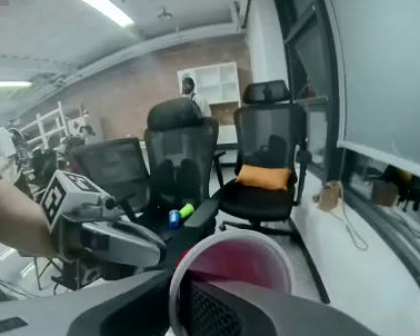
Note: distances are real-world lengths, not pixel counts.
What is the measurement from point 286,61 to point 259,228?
1910 millimetres

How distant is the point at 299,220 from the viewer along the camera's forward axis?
1247 millimetres

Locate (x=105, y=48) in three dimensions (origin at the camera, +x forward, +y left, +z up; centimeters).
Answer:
(243.3, 180.6, 226.0)

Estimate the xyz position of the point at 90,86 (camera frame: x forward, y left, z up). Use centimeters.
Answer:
(297.1, 249.2, 185.6)

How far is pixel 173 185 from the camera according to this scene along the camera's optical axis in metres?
1.030

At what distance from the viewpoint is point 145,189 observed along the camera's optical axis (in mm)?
1125

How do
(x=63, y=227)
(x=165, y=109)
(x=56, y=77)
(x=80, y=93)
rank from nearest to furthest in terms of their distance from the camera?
(x=63, y=227) → (x=165, y=109) → (x=56, y=77) → (x=80, y=93)

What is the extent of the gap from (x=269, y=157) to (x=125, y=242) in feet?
3.989

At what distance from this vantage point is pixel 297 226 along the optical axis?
50.33 inches

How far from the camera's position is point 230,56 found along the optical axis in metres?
2.688

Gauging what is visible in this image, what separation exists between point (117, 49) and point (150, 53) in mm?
641

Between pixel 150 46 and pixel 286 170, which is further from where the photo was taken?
pixel 150 46

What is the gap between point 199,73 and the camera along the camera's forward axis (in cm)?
272.1

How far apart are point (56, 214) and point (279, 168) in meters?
1.255

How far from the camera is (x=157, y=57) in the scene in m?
2.778

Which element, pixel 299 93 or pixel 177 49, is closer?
pixel 299 93

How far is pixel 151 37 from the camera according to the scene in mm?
2528
